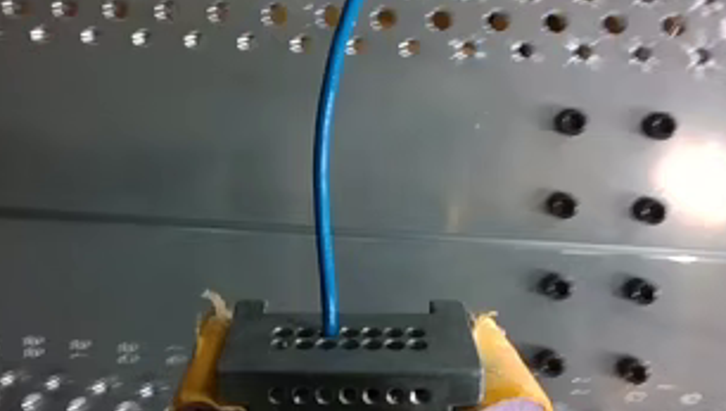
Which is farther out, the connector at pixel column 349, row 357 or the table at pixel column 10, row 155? The table
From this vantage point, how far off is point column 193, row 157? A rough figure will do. Approximately 27 centimeters
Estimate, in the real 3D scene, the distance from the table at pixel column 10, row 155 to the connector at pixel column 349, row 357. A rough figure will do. Approximately 22 centimeters
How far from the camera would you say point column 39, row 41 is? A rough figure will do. Approximately 27 centimeters
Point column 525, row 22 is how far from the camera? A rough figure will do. Approximately 26 centimeters
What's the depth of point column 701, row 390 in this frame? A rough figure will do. Approximately 27 centimeters
